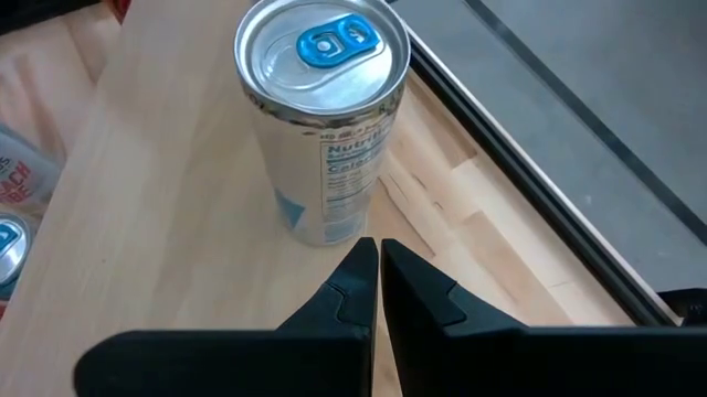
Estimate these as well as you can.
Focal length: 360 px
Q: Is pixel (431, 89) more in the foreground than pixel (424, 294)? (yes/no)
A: No.
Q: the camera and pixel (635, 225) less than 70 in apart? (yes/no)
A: Yes.
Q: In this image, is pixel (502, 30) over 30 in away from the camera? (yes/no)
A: Yes.
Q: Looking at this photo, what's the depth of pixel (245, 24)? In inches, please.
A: About 4.3 in.
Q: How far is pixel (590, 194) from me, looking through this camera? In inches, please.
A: The camera is 53.2 in from pixel (590, 194).
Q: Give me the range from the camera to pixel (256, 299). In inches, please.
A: It's 8.1 in away.
